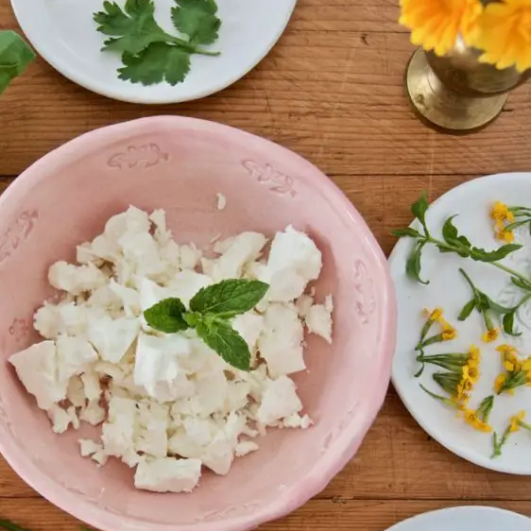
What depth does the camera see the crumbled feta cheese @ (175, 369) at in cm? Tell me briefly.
About 65.3 cm.
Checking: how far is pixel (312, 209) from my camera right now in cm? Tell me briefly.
Roughly 67.2 cm.
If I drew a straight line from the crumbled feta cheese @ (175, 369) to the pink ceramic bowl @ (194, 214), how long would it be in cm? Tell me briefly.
Estimated: 9.5 cm.
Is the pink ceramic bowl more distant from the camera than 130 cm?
nope
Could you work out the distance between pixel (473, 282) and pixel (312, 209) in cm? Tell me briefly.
Estimated: 10.0 cm.
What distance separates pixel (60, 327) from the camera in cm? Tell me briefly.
Somewhere near 68.0 cm.
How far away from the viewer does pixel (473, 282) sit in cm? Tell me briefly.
70.8 cm from the camera.
